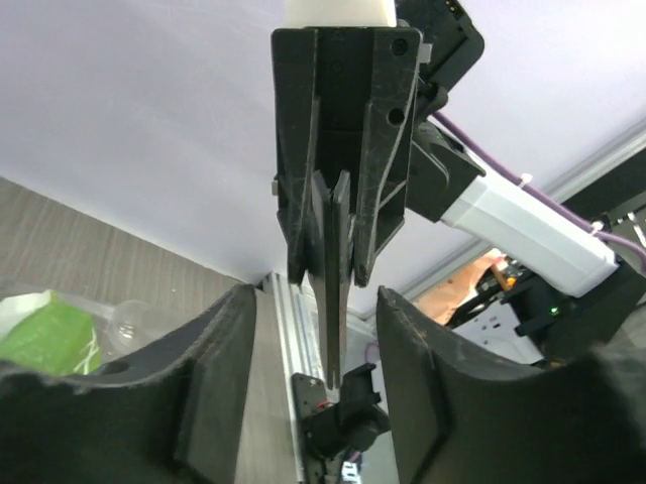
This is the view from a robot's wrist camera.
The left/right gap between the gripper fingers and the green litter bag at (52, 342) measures 13.6 centimetres to the left.
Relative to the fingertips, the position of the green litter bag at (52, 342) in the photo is lower.
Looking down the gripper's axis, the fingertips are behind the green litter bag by 1.0 centimetres.
